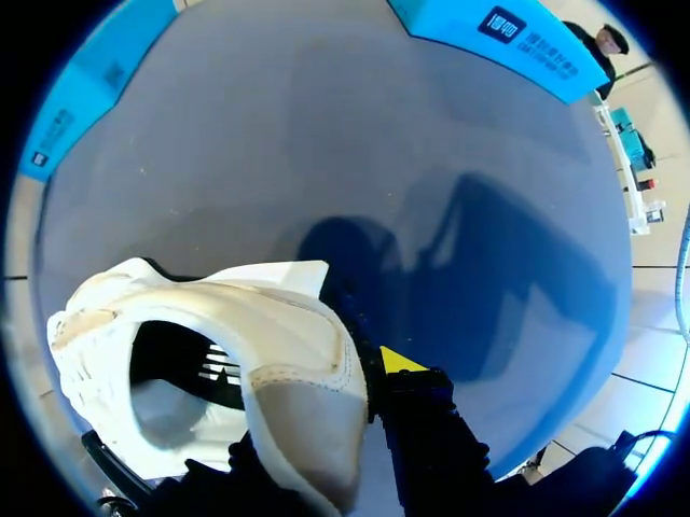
- the point at (316, 133) observed depth: 0.15 m
- farther from viewpoint the point at (204, 320) vs the point at (470, 85): The point at (470, 85)
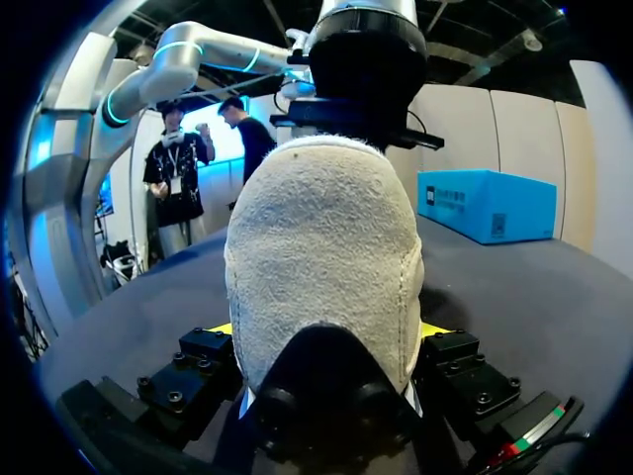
- the point at (393, 336) observed depth: 0.06 m
- farther from viewpoint the point at (203, 318) vs the point at (375, 318): The point at (203, 318)
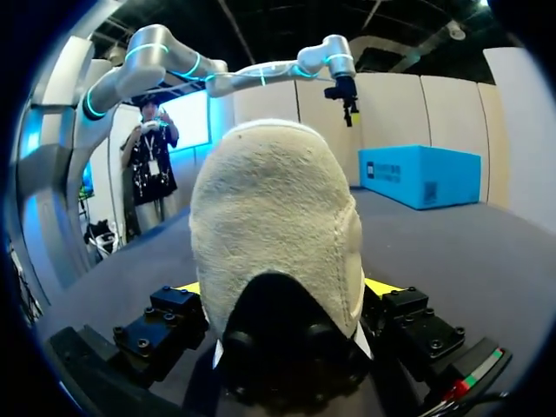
- the point at (263, 214) observed depth: 0.06 m
- farther from viewpoint the point at (328, 129) vs the point at (314, 141): The point at (328, 129)
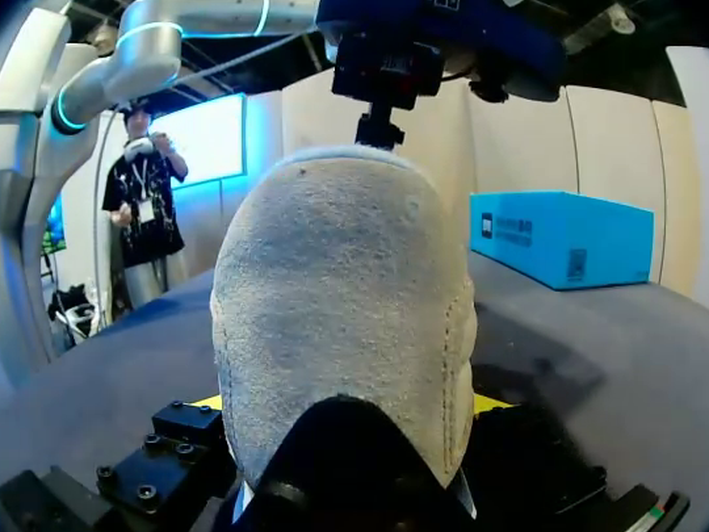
- the point at (289, 133) observed depth: 1.79 m
- farther from viewpoint the point at (519, 288) vs the point at (271, 114): The point at (271, 114)
